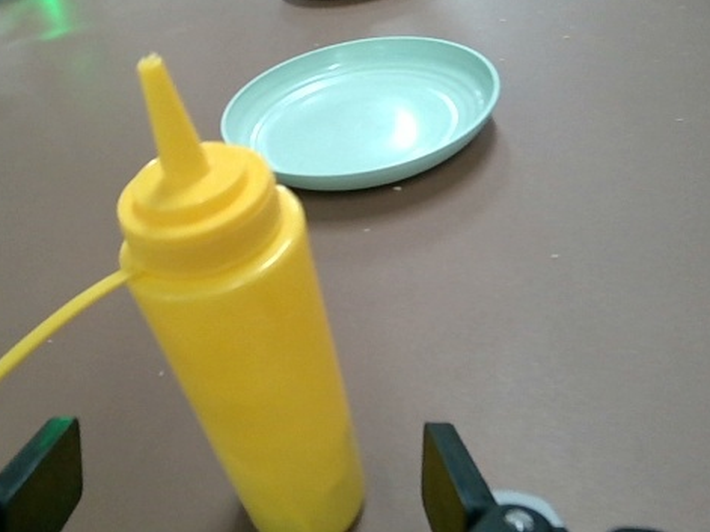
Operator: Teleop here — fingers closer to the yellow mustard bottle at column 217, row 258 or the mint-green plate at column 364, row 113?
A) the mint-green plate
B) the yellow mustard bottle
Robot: B
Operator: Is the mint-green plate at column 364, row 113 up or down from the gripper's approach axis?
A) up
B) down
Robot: A
